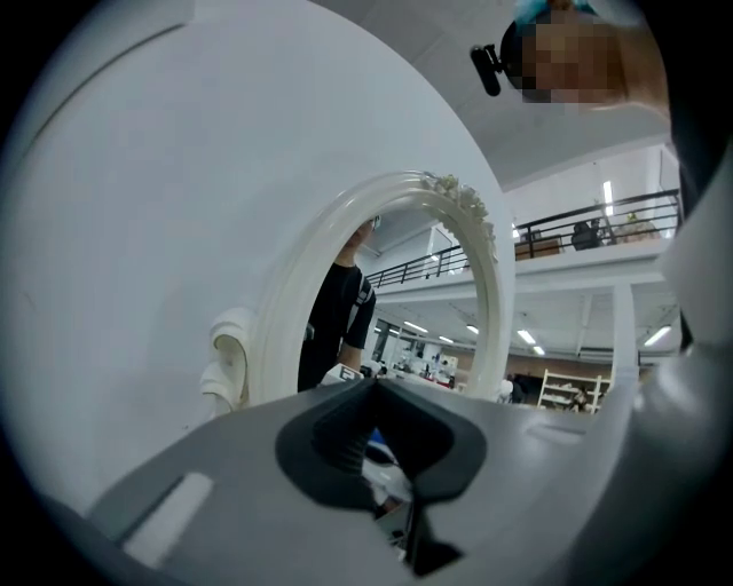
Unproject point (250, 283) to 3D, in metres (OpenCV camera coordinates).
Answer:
(-0.136, -0.010, 0.169)

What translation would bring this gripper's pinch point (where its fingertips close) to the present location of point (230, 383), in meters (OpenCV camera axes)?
(-0.143, 0.035, 0.016)

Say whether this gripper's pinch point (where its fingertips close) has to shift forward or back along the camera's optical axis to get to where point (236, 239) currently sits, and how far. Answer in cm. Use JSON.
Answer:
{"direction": "forward", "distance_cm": 5.2}

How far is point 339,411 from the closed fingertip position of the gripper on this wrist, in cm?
4.5

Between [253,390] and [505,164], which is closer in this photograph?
[253,390]

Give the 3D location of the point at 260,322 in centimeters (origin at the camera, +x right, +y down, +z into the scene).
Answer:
(-10.7, 2.9, 14.8)

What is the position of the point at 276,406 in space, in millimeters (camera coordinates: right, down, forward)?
(-43, 52, 63)

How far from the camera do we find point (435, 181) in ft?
0.94

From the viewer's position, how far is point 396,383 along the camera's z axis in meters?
0.10

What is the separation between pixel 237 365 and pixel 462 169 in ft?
2.25

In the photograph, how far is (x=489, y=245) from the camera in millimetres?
384

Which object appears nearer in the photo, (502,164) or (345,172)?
(345,172)

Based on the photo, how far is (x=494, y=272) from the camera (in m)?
0.40

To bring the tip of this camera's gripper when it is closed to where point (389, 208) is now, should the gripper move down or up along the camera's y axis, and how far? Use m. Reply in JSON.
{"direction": "up", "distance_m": 0.183}

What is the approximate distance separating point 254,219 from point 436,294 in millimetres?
3481

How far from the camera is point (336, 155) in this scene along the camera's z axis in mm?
225

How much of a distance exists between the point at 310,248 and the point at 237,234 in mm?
92

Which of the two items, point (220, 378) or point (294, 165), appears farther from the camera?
point (294, 165)

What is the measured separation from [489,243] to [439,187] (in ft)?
0.68

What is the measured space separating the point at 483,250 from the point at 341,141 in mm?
399

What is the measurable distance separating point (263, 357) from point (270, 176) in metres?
0.22

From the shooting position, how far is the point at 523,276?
196.8 cm

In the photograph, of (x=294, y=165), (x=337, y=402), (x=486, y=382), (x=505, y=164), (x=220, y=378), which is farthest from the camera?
(x=505, y=164)

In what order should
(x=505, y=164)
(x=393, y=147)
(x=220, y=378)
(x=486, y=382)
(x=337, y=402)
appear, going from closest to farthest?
(x=337, y=402)
(x=220, y=378)
(x=393, y=147)
(x=486, y=382)
(x=505, y=164)

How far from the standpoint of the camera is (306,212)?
0.661 feet

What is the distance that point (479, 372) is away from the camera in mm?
397

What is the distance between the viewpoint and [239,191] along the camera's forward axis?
0.531ft
